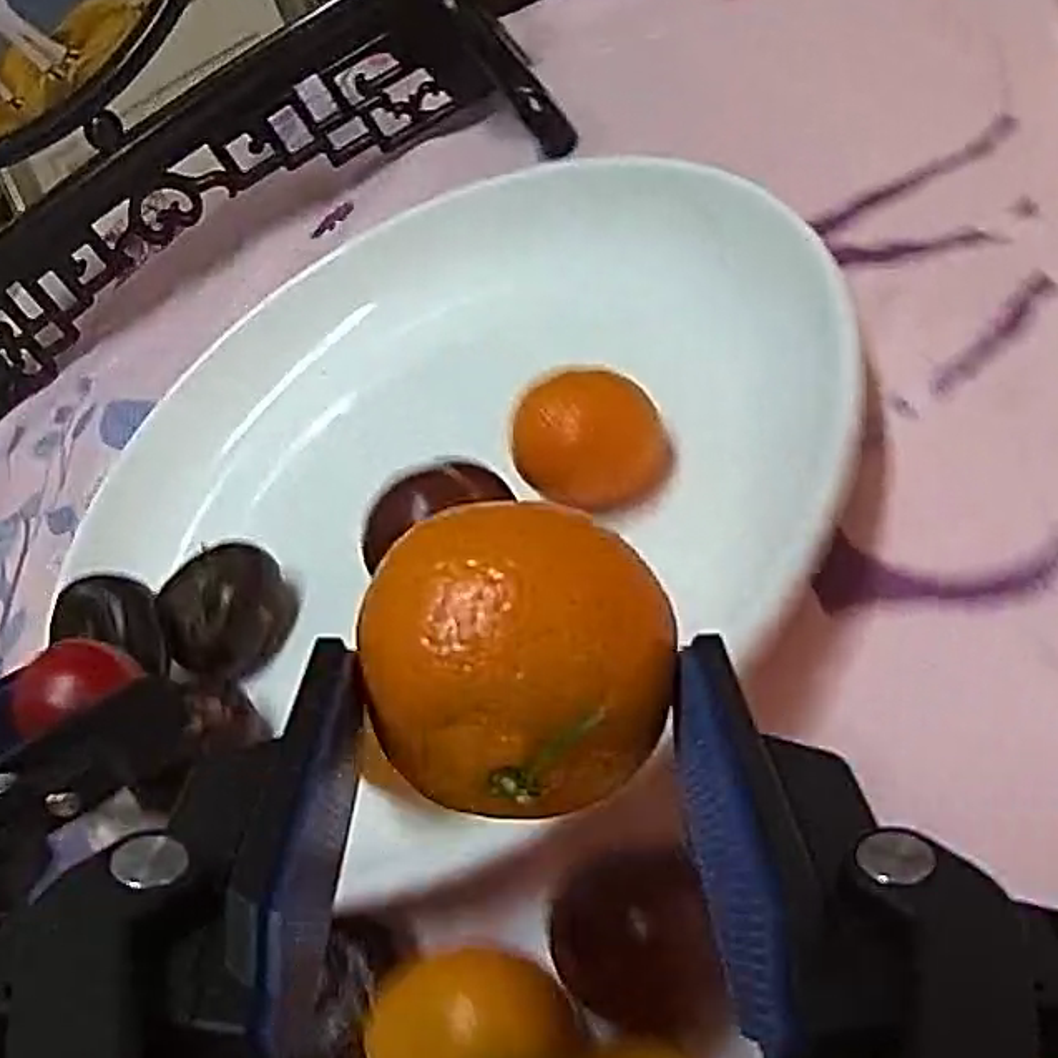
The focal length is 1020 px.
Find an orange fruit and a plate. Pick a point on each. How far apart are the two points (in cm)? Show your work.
Orange fruit: at (517, 640), depth ≈ 11.2 cm
Plate: at (396, 354), depth ≈ 36.0 cm
Gap in the image plane ≈ 6.4 cm
Depth gap = 36.0 - 11.2 = 24.8 cm
Distance = sqrt(gap in the image plane^2 + depth gap^2) = sqrt(6.4^2 + 24.8^2) = 25.6 cm
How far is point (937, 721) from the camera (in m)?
0.186
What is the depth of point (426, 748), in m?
0.113
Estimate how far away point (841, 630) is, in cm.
21.3
